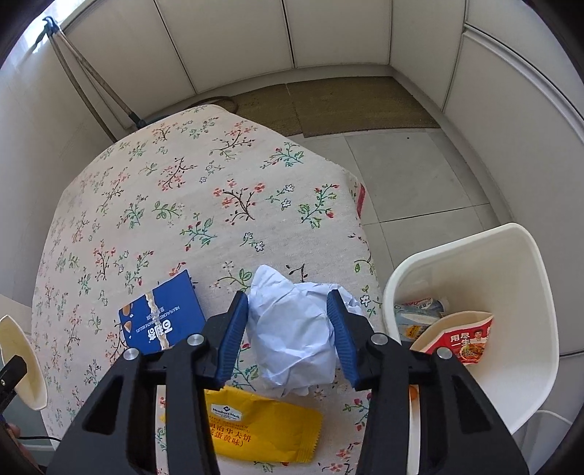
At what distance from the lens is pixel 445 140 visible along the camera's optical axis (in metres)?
0.546

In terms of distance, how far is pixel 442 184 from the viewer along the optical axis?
0.483 metres

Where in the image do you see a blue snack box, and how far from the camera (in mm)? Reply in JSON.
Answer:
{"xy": [161, 321], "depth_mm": 155}

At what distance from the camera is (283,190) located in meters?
0.213

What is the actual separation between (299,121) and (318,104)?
0.123 meters

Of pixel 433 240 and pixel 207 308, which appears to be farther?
pixel 433 240

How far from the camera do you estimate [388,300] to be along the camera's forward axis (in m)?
0.152

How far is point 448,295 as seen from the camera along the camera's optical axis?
1.064ft

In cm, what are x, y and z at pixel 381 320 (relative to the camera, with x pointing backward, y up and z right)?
(-15.3, -6.0, 7.1)

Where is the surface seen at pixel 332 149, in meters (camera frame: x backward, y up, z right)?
(-0.576, 0.252, 0.124)

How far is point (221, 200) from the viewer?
0.719ft

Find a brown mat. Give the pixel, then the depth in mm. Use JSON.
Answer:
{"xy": [347, 106], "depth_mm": 655}

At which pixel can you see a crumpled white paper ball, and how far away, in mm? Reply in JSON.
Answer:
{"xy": [292, 329], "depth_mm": 104}

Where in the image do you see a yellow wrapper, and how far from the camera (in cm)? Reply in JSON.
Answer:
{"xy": [256, 427], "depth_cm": 12.0}

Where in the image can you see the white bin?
(525, 241)

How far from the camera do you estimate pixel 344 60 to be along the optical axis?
659 mm

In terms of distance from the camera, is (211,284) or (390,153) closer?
(211,284)

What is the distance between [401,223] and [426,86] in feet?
1.683

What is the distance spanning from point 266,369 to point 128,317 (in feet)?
0.478

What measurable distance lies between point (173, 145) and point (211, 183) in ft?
0.390

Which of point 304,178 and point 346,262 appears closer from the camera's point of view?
point 346,262

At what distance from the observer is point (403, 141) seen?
559 mm
